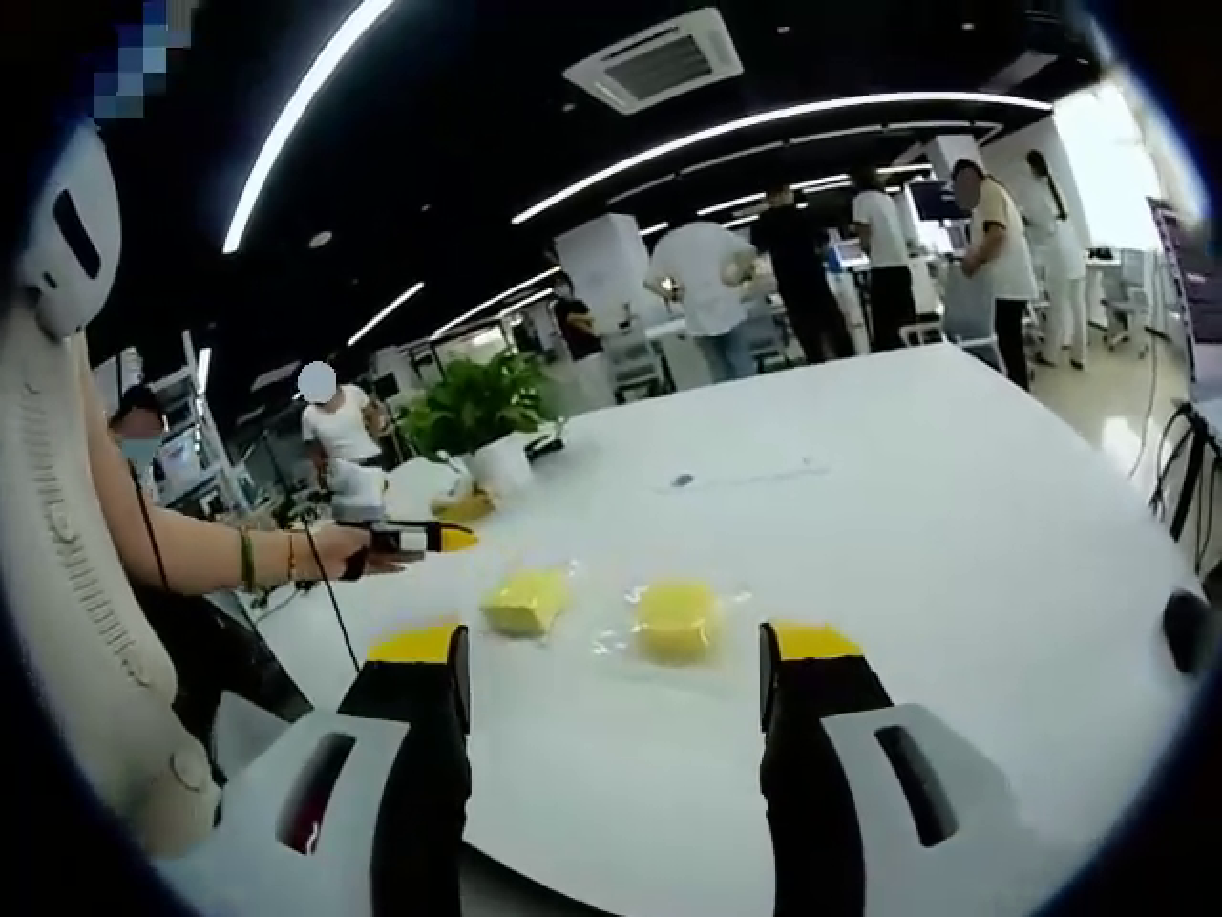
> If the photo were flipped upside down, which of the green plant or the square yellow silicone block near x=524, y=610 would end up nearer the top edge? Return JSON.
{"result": "the square yellow silicone block"}
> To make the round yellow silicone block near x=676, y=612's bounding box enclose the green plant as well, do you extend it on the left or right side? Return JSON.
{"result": "left"}
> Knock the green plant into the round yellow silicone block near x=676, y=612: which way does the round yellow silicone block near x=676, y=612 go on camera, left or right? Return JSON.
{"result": "right"}
